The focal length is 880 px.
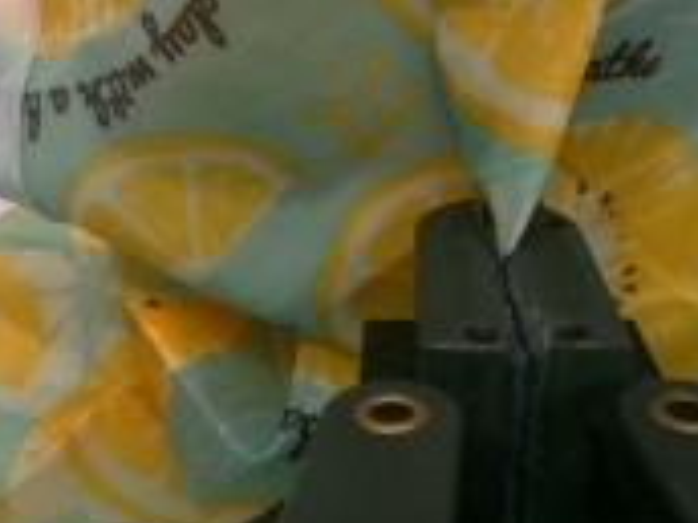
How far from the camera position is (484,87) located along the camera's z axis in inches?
3.48

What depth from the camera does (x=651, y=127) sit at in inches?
4.22

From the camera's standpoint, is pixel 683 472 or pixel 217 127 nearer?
pixel 683 472

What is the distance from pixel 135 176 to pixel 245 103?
0.047 feet

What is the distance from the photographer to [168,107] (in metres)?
0.088

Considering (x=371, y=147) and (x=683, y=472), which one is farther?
(x=371, y=147)

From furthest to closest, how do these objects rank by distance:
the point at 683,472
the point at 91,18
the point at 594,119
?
the point at 594,119, the point at 91,18, the point at 683,472

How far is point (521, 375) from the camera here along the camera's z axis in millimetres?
79

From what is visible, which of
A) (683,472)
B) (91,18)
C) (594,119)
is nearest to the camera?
(683,472)

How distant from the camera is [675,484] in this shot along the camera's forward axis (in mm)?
62

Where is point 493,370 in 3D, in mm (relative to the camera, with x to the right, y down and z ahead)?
(13, 10, 78)

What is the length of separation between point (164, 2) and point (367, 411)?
0.136ft

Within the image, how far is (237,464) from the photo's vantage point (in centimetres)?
10.1

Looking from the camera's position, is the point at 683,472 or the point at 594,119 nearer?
the point at 683,472

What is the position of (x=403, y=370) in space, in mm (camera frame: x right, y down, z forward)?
(6, 11, 91)

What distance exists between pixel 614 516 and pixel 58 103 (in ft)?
0.216

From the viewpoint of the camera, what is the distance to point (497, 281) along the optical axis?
90mm

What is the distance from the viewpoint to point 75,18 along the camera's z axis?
0.086 m

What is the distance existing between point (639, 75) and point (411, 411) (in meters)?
0.054

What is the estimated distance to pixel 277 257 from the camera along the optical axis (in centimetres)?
9.7

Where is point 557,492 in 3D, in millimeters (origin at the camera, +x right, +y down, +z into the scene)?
(19, 21, 80)

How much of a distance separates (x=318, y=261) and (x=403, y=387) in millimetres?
26

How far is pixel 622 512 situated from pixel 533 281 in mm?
25
